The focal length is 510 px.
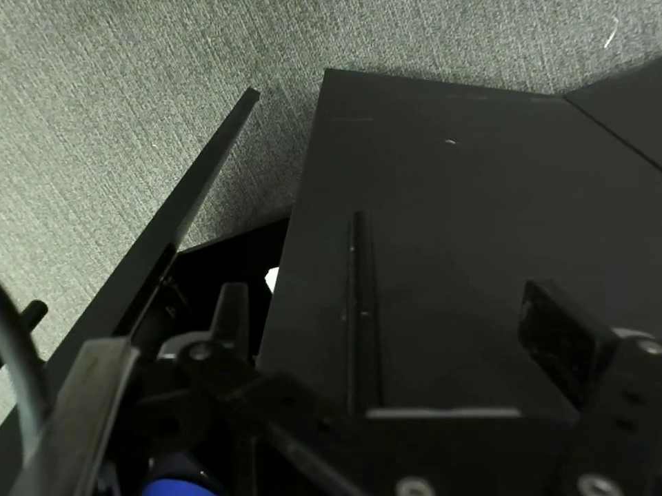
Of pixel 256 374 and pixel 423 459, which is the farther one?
pixel 256 374

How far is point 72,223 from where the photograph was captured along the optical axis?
0.953 metres

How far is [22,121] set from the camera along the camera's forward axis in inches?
33.54

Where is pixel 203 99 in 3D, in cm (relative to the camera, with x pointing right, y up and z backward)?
(-21.2, 24.6, -82.6)

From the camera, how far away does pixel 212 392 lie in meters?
0.098

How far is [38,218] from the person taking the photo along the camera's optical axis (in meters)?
0.947

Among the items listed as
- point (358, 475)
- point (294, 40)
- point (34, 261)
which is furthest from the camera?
point (34, 261)

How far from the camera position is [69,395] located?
9.4 cm

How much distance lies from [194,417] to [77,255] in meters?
1.001

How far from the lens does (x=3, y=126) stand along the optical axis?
85.7cm

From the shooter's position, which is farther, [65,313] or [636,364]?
[65,313]

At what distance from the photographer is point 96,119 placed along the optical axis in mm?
848

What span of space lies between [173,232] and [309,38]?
1.724ft

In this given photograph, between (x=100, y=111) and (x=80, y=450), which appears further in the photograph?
(x=100, y=111)

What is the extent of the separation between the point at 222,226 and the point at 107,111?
280 mm

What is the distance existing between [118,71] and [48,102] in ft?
0.468

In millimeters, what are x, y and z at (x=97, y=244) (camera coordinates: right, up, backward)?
(-463, 6, -975)

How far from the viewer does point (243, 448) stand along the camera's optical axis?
94mm

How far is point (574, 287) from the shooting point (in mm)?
241

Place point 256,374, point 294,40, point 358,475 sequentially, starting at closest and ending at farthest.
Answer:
point 358,475
point 256,374
point 294,40

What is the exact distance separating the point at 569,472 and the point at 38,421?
9.1 cm

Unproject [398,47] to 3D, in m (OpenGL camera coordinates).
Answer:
(0.101, 0.306, -0.780)

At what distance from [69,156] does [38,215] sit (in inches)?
6.02
